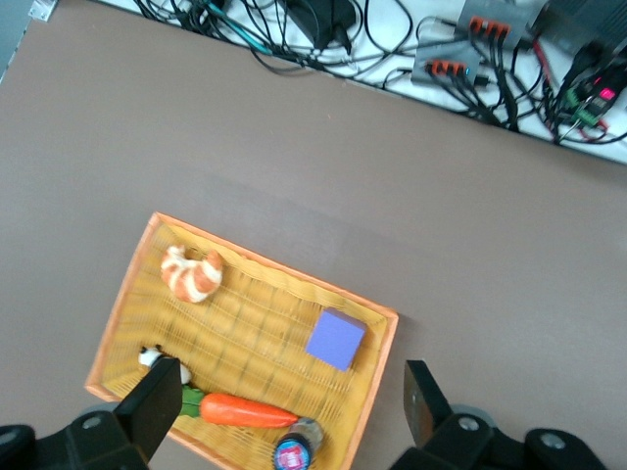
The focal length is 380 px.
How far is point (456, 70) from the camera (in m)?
0.560
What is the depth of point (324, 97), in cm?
61.9
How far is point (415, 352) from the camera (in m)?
0.536
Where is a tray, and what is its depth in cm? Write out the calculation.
Pixel: (127, 304)
Opposite edges: (115, 300), (375, 397)
Apparent size = sqrt((375 - 115)^2 + (397 - 300)^2) = 278 px
Real size: about 39.9 cm
Distance from the camera = focal length * real size / apparent size = 380 * 39.9 / 278 = 54.5 cm
